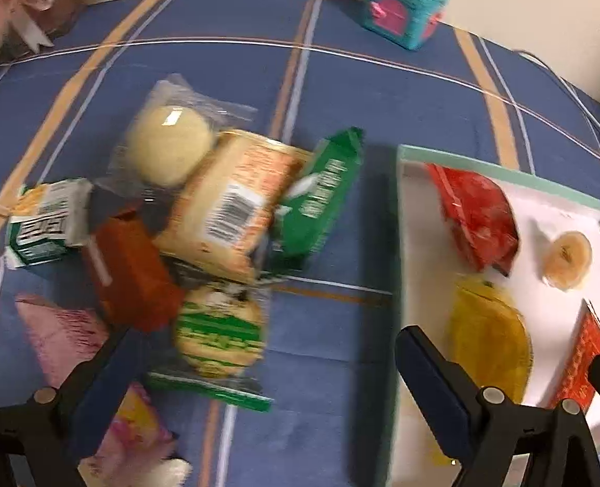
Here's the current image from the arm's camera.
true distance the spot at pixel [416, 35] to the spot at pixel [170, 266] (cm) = 33.1
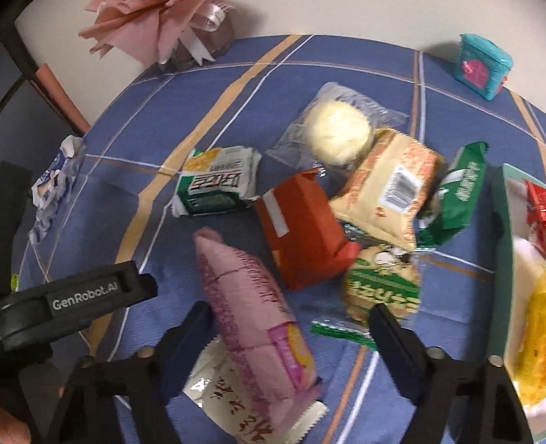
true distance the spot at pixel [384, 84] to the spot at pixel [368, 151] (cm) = 14.4
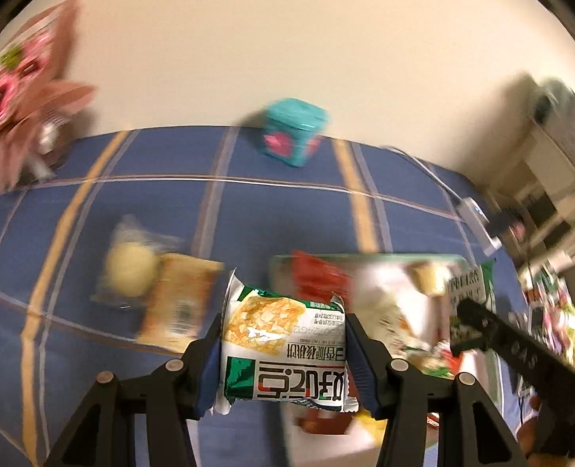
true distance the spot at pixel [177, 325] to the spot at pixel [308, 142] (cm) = 29.8
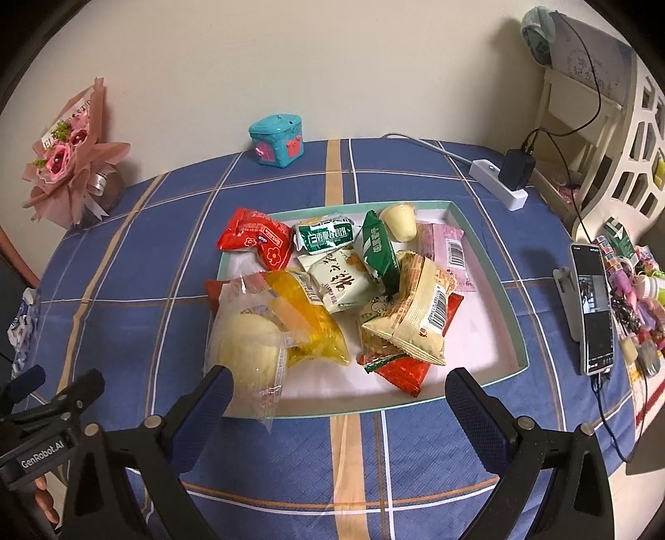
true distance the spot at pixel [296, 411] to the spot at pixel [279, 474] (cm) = 6.1
